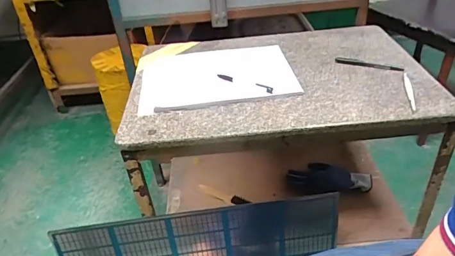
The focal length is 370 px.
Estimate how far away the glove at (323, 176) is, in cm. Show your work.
Opposite edges: (286, 179), (372, 176)
Actual size across the line of sight ~ 23.9 cm
Apparent size = sqrt((372 - 286)**2 + (179 - 176)**2) = 86 px
Depth = focal length * actual size / apparent size = 370 * 23.9 / 86 = 102.8 cm
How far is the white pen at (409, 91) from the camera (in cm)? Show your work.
Opposite edges: (404, 72), (415, 111)
Actual size across the line of sight ~ 7.9 cm
Apparent size = sqrt((415 - 404)**2 + (111 - 72)**2) = 41 px
Depth = focal length * actual size / apparent size = 370 * 7.9 / 41 = 71.3 cm
